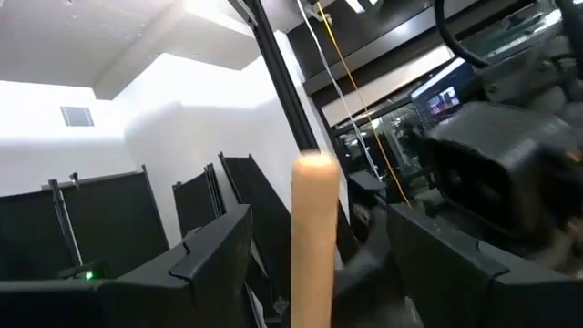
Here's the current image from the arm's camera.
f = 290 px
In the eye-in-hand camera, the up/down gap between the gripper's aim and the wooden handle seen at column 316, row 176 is 1.7 cm up.
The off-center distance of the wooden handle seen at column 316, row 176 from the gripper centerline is 0.4 cm to the left.
